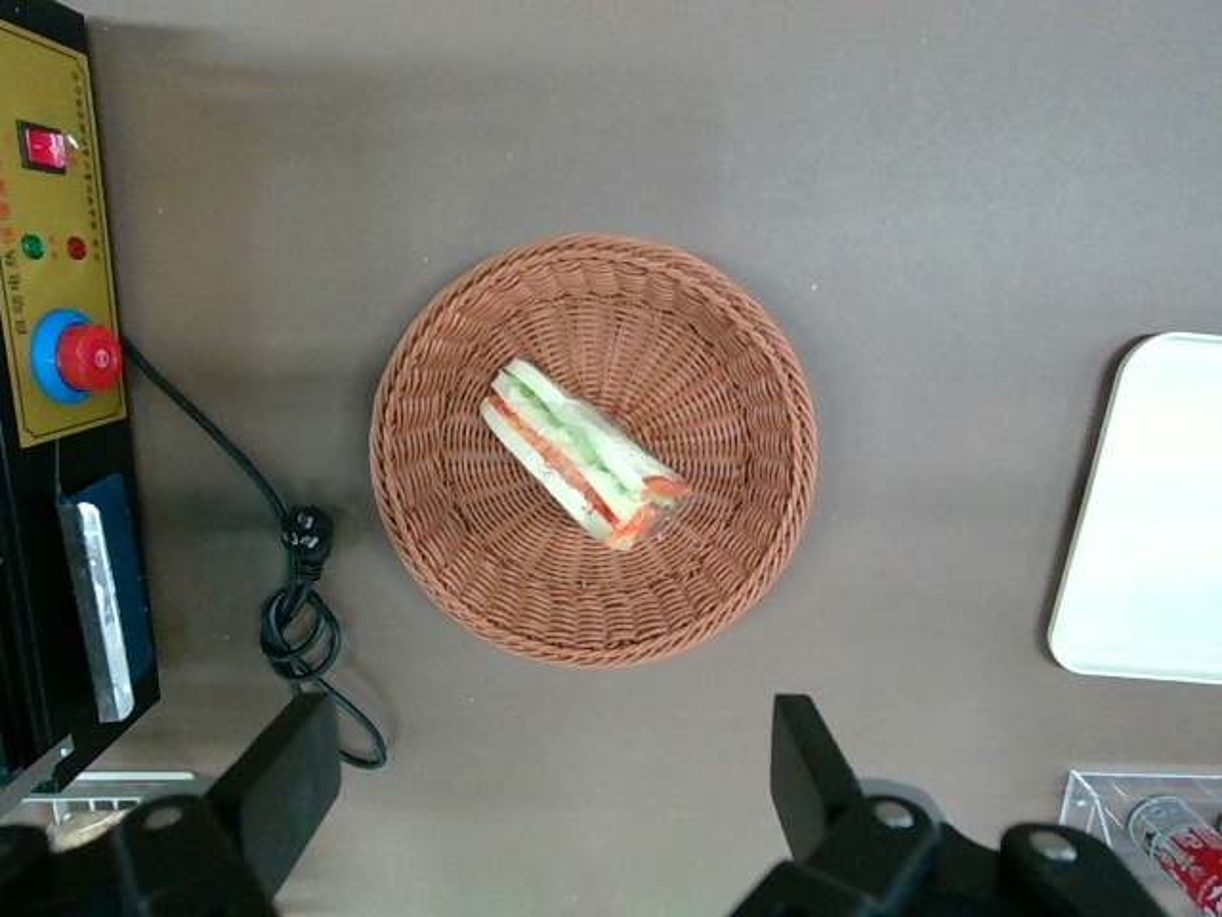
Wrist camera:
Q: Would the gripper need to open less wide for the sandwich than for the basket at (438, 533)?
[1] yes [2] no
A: [1] yes
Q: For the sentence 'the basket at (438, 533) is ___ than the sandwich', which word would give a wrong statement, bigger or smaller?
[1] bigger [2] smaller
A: [2] smaller
